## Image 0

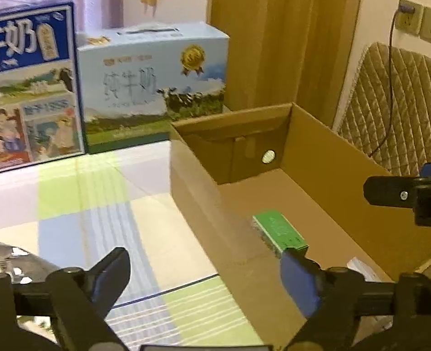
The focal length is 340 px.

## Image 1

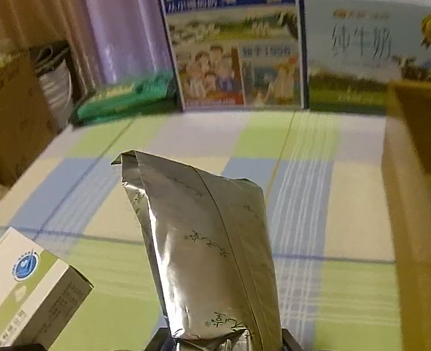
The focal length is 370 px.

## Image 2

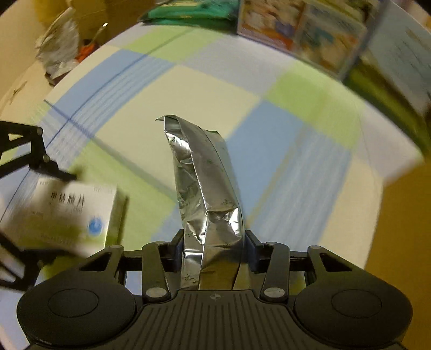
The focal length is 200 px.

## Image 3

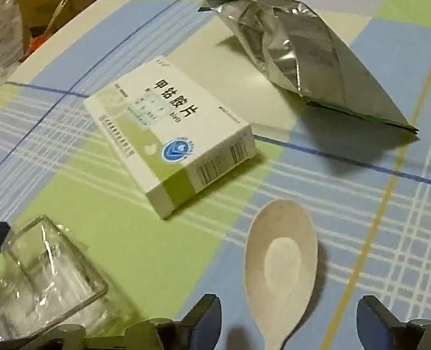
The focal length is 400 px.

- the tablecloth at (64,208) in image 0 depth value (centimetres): 48.4
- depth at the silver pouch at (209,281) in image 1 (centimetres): 10.5
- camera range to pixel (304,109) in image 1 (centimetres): 62.8
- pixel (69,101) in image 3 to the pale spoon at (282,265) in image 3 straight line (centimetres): 25.7
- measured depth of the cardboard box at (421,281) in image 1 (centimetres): 23.6
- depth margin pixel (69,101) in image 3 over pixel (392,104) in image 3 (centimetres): 11.8
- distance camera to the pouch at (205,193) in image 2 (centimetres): 11.2
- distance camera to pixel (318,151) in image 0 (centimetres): 50.6
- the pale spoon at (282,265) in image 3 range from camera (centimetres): 17.8
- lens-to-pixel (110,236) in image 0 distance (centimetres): 45.1
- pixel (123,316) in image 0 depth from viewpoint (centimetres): 35.6
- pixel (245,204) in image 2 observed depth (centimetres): 19.6
